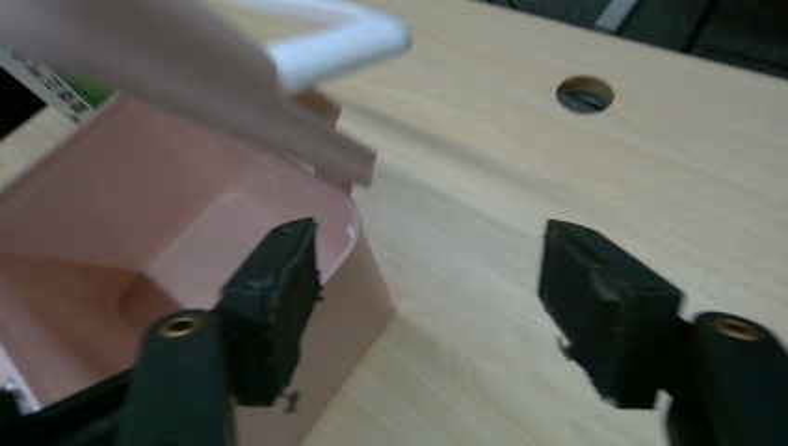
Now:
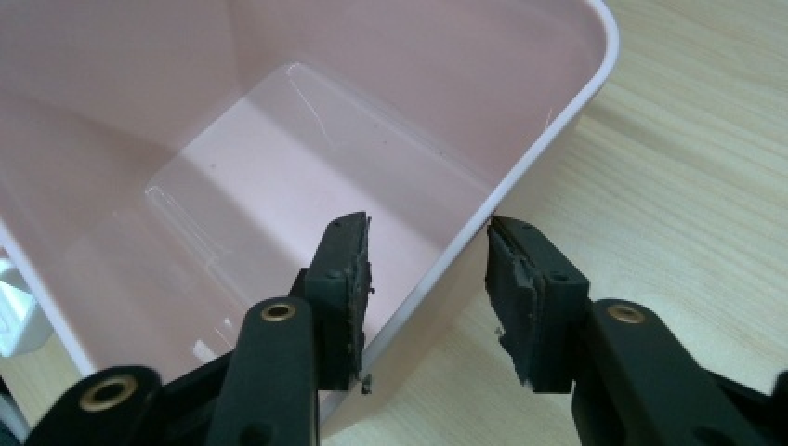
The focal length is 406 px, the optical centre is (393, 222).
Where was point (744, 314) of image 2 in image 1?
[543, 365]
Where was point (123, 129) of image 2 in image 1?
[99, 263]
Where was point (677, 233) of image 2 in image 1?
[501, 307]
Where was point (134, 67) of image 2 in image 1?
[106, 220]
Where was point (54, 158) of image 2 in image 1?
[47, 295]
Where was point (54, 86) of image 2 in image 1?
[48, 244]
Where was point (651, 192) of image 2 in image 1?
[485, 277]
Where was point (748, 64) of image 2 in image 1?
[554, 173]
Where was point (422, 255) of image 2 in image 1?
hidden
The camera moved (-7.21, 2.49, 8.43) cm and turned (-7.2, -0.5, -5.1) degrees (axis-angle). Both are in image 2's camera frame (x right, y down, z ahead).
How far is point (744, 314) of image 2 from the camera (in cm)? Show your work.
In image 1: (543, 365)
Lens distortion: small
Without the rotation = (543, 365) rotated by (7.2, 0.5, 5.1) degrees = (531, 322)
Shift in x = 531 − 744 = -213 px
Pixels from centre = 531 − 393 = 138 px
Depth = (focal length × move right − pixels from centre × move ahead) / shift = (406 × (-7.21) − 138 × 8.43) / (-213) = (-2927.26 − 1163.34) / (-213) = -4090.6 / (-213) = 19.2 cm
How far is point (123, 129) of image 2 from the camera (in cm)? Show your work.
In image 1: (99, 263)
Lens distortion: small
Without the rotation = (99, 263) rotated by (7.2, 0.5, 5.1) degrees = (104, 186)
Shift in y = 186 − 129 = 57 px
Pixels from centre = 186 − 222 = -36 px
Depth = (focal length × move down − pixels from centre × move ahead) / shift = (406 × 2.49 − (-36) × 8.43) / 57 = (1010.94 − (-303.48)) / 57 = 1314.42 / 57 = 23.1 cm
